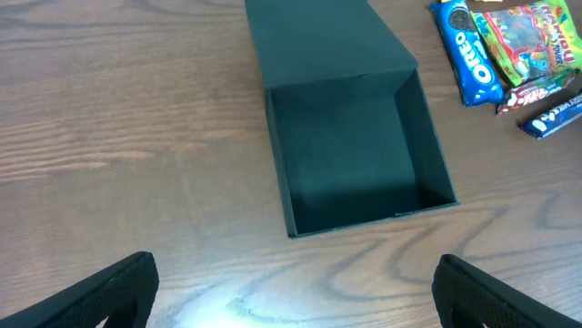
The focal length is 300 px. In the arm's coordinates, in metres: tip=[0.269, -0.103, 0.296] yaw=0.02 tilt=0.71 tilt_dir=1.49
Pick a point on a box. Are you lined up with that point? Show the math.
Box: at (362, 173)
Spot straight below the gripper: (271, 246)
Error right in the picture ≈ 0.127 m
Error up in the picture ≈ 0.102 m
Picture right, in the arm's axes = (cos(yaw), sin(yaw)) = (cos(0.02), sin(0.02)) = (1.000, 0.020)
Picture up, in the arm's axes = (-sin(yaw), cos(yaw)) = (-0.020, 1.000)
Move = error right * picture right + error up * picture up = 0.127 * (1.000, 0.020) + 0.102 * (-0.020, 1.000) = (0.125, 0.105) m
Target = tip + move = (0.269, -0.103) + (0.125, 0.105) = (0.394, 0.002) m
Distance to move = sqrt(0.125^2 + 0.105^2) = 0.163 m
Lined up (within 0.02 m)? 0.163 >= 0.02, so no
